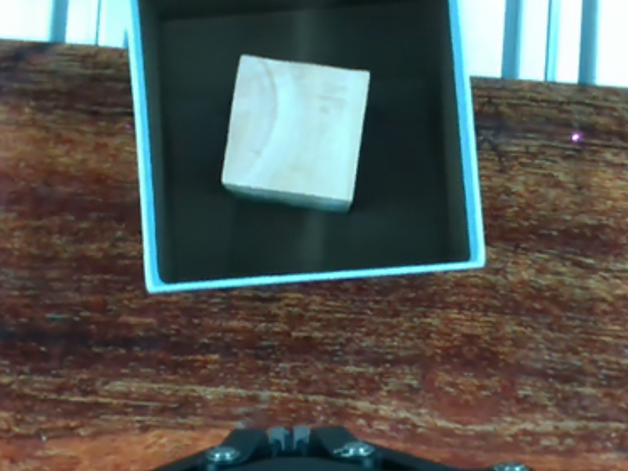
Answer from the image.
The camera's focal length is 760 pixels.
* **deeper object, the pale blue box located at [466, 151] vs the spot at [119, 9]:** spot at [119, 9]
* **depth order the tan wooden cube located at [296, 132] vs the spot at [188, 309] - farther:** spot at [188, 309]
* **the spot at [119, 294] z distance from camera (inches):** 16
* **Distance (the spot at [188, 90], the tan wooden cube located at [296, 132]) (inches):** 3
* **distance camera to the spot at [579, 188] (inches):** 16
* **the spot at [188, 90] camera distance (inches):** 16
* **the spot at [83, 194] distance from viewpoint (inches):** 16
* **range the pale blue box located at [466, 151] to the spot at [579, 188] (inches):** 4
